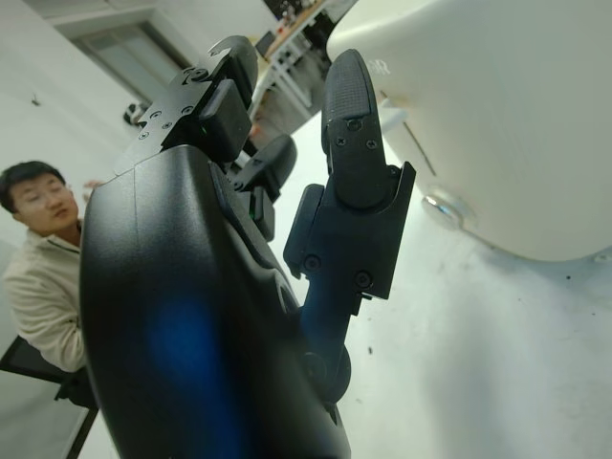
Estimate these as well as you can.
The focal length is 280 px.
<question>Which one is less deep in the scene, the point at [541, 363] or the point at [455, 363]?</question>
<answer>the point at [541, 363]</answer>
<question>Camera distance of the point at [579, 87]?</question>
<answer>approx. 92mm</answer>
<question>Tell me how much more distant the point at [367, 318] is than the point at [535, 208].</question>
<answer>approx. 84mm</answer>
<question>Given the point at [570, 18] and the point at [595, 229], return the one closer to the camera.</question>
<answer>the point at [570, 18]</answer>
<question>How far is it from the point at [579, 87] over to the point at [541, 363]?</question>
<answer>approx. 125mm</answer>
